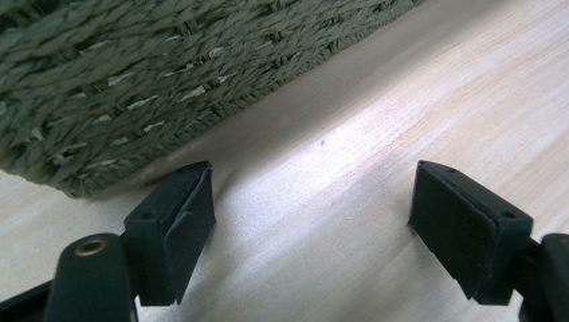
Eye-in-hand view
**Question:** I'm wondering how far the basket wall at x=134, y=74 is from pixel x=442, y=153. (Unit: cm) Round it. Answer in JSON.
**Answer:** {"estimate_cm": 11}

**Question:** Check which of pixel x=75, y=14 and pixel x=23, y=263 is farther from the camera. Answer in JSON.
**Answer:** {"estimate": "pixel x=23, y=263"}

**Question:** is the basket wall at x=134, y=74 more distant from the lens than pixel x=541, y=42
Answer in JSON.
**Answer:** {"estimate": false}

